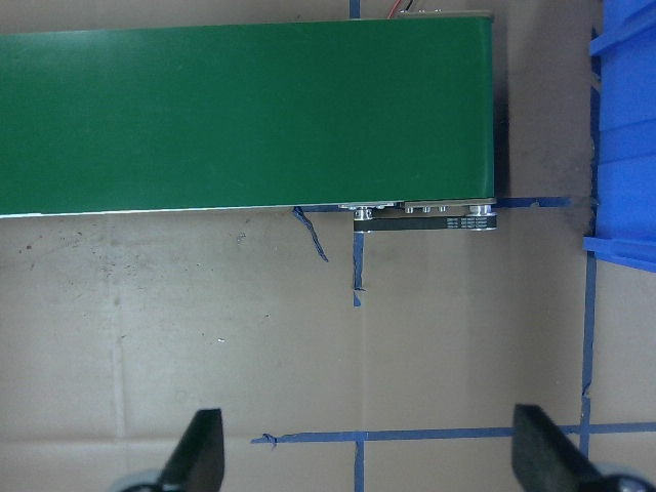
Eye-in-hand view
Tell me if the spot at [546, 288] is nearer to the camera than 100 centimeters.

yes

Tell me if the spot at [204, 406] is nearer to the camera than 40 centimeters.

no

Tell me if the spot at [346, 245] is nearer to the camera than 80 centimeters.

yes

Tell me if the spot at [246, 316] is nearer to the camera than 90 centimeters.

yes

